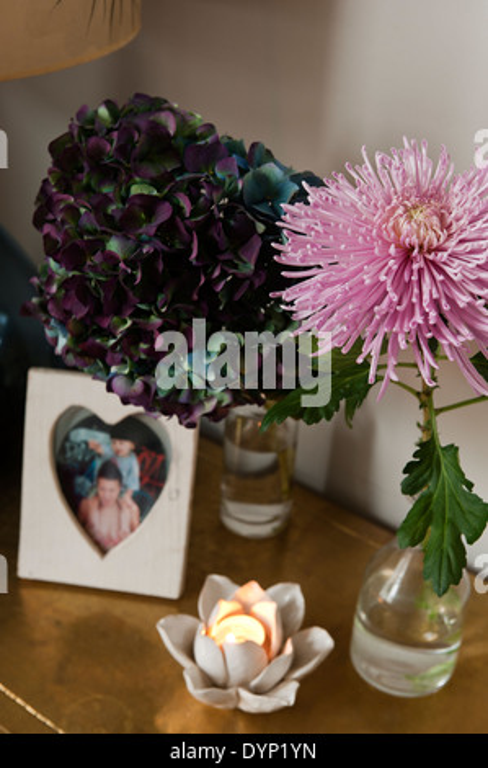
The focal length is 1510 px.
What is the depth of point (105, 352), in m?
0.90
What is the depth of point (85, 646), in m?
0.98
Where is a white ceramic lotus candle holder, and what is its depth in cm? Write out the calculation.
Pixel: (245, 644)
Edge pixels: (162, 638), (330, 651)
Size in the image = √((330 − 162)² + (651 − 638)²) = 169 px
Actual size ≈ 10.5 cm
Distance = focal length × actual size ÷ size in the image = 1510 × 10.5 ÷ 169 = 93.8 cm
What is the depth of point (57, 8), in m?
0.88
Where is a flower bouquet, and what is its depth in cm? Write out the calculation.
Pixel: (160, 254)
Edge pixels: (147, 97), (170, 414)
Size in the image = √((170 − 147)² + (414 − 97)²) = 318 px
Actual size ≈ 18.5 cm
Distance = focal length × actual size ÷ size in the image = 1510 × 18.5 ÷ 318 = 87.8 cm
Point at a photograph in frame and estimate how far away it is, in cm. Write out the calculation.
Pixel: (103, 489)
Edge pixels: (59, 370), (144, 593)
Size in the image = √((144 − 59)² + (593 − 370)²) = 239 px
Actual size ≈ 16.1 cm
Distance = focal length × actual size ÷ size in the image = 1510 × 16.1 ÷ 239 = 101.7 cm
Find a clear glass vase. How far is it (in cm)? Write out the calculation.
Pixel: (405, 625)
Edge pixels: (395, 538), (412, 695)
Size in the image = √((412 − 395)² + (695 − 538)²) = 158 px
Actual size ≈ 9.9 cm
Distance = focal length × actual size ÷ size in the image = 1510 × 9.9 ÷ 158 = 94.6 cm
